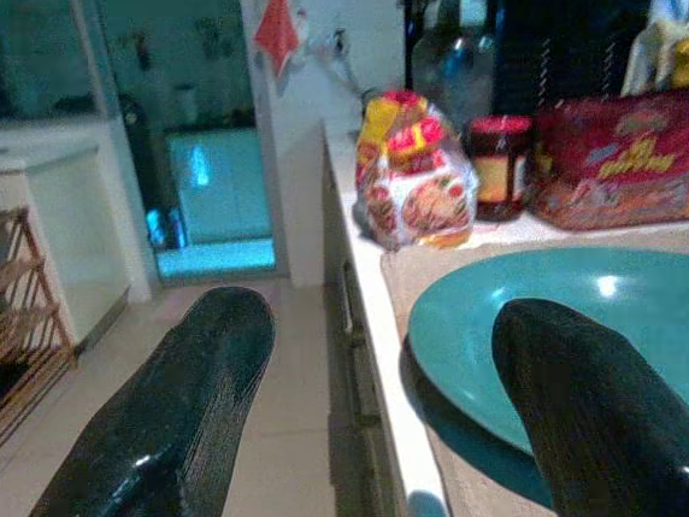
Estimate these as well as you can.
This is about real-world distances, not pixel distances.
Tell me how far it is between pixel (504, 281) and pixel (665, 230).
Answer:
23.8 cm.
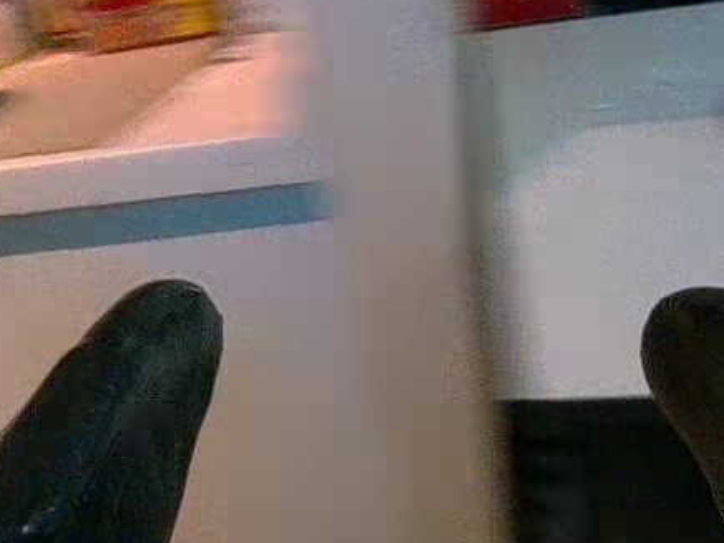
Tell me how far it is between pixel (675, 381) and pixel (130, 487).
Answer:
7.2 cm.
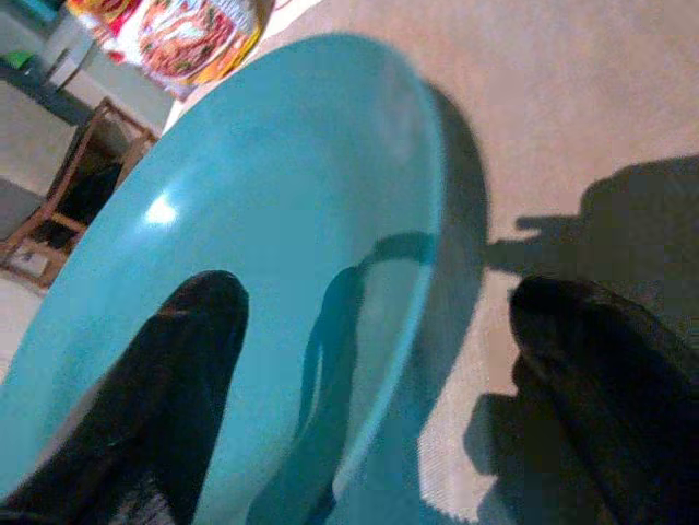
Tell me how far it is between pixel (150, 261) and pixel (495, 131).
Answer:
17.3 cm.
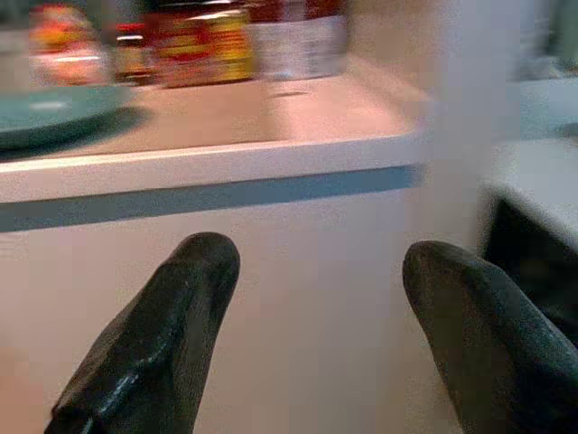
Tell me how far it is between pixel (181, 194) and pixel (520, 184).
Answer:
41.0 cm.
